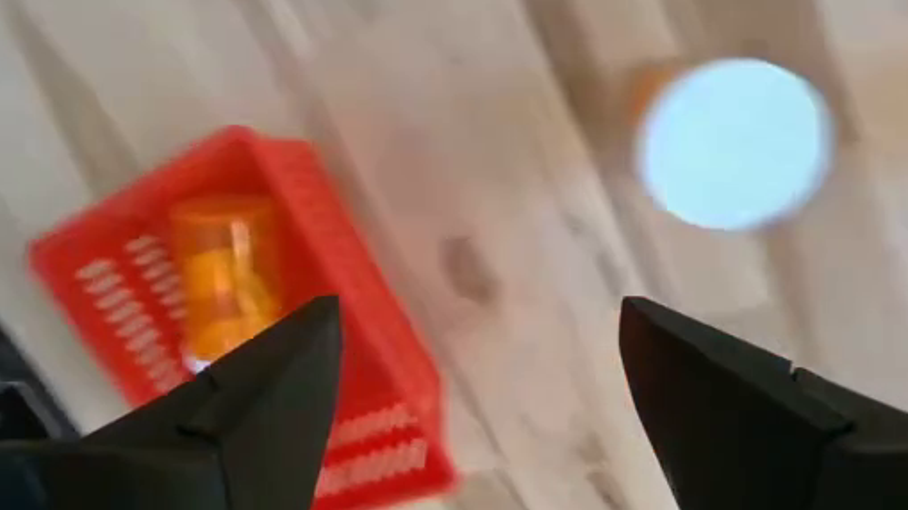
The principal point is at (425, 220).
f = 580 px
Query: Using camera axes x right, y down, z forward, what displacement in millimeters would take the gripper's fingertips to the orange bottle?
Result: [-88, -16, 107]
